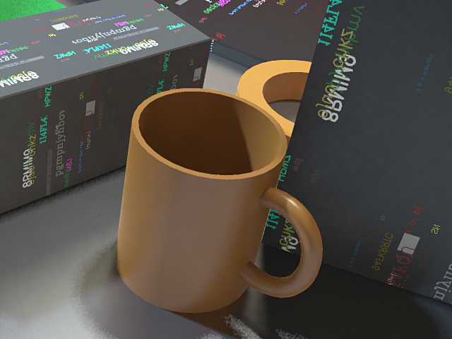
<question>Which object has the greater depth, the point at (x=6, y=203) or the mug at pixel (x=204, y=216)?</question>
<answer>point at (x=6, y=203)</answer>
<question>Please determine how far apart the point at (x=174, y=204) and the mug at pixel (x=204, y=216) are. I need it in cm.</question>
<answer>1.5</answer>
<question>What's the depth of the point at (x=65, y=8) in this frame, in cm?</question>
<answer>46.0</answer>
<question>Estimate depth: the point at (x=369, y=284). I need it in cm.</question>
<answer>42.7</answer>
<question>How far into the scene is the point at (x=211, y=325), counting from the camera, in cm?</question>
<answer>38.3</answer>
<question>What is the distance between the camera and the point at (x=174, y=204), in cm?</question>
<answer>34.6</answer>
<question>Compute the norm of the vector from the point at (x=369, y=284) to the point at (x=49, y=251). I need it in cm.</question>
<answer>17.7</answer>
